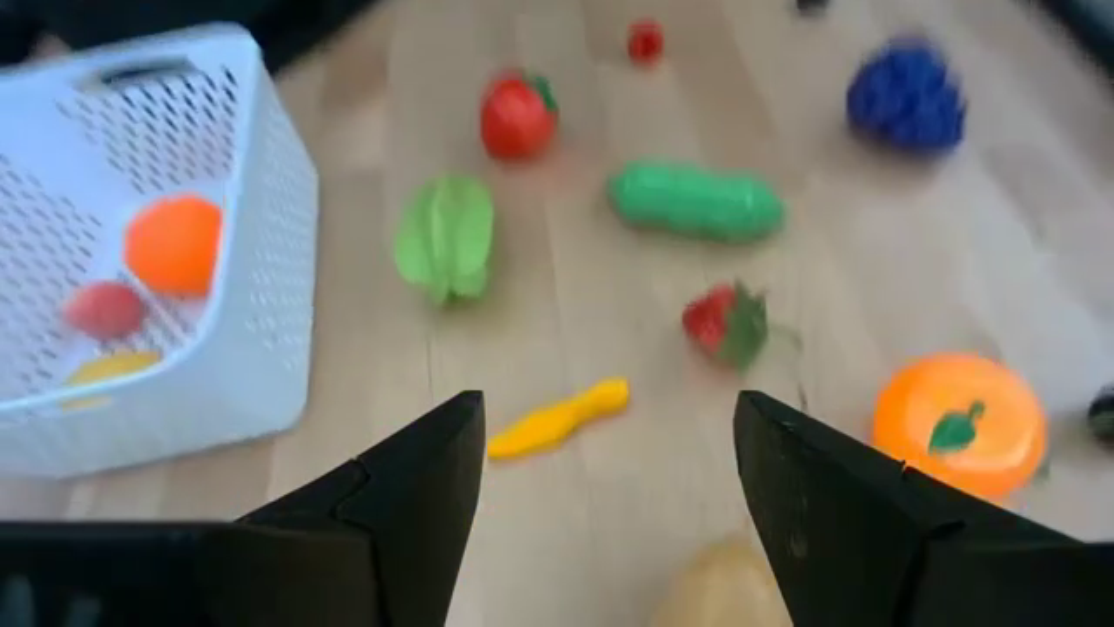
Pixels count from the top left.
[request] Would moving the gripper rightward in the image take it from the green cucumber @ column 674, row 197 toward the orange ball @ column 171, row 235?
(a) yes
(b) no
[reply] b
[request] If a scanner swept across the photo starting from its left edge, which would it reach first, the orange ball or the red tomato @ column 519, row 107?
(a) the red tomato
(b) the orange ball
[reply] b
[request] Sorting the red tomato @ column 519, row 107 and the orange ball by pixel row counted from the top, smallest first, which ends up first in the list: the orange ball or the red tomato @ column 519, row 107?
(a) the red tomato
(b) the orange ball
[reply] a
[request] Suppose the image is a map with north at the bottom. Is the red tomato @ column 519, row 107 north of the orange ball?
(a) yes
(b) no
[reply] b
